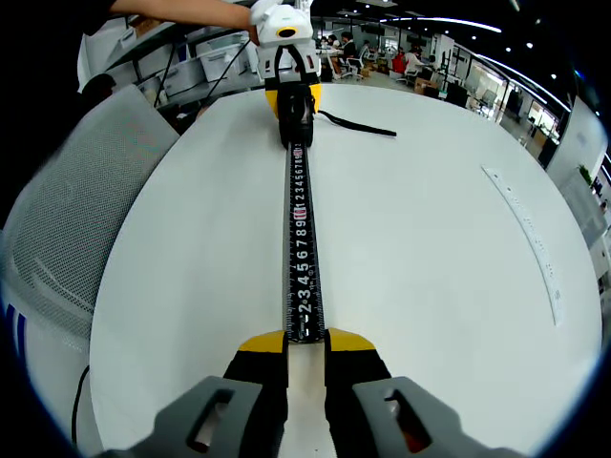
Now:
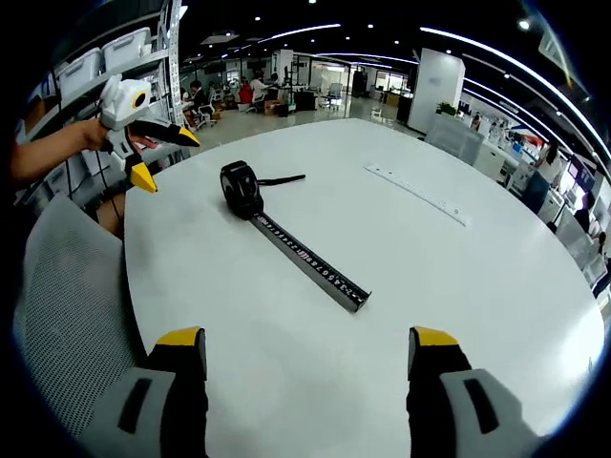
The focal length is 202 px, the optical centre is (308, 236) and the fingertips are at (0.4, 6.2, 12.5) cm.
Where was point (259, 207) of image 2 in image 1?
[306, 138]
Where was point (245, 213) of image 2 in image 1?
[285, 138]
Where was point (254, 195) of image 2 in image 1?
[302, 119]
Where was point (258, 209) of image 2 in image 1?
[304, 140]
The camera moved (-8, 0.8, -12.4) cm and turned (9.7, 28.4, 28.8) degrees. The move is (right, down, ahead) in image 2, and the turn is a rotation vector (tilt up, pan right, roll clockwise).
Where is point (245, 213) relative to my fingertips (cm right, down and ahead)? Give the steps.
In image 1: (285, 138)
Lens distortion: small
Without the rotation = (285, 138) rotated by (-9.7, -28.4, -28.8) degrees = (127, 212)
Parallax in x = 127 - 245 = -118 px
Pixels from centre = 127 - 308 = -181 px
Depth = (focal length * move right - pixels from centre * move ahead) / parallax = (202 * (-8) - (-181) * (-12.4)) / (-118) = (-1616 - 2244.4) / (-118) = -3860.4 / (-118) = 32.7 cm
Right of the camera: about -10.6 cm
Down from the camera: about -3.9 cm
Offset = (right, down, depth) - fingertips = (-10.6, -3.9, 32.7) - (0.4, 6.2, 12.5) = (-11.0, -10.1, 20.2) cm
If I closed now, would that point be between the fingertips? no
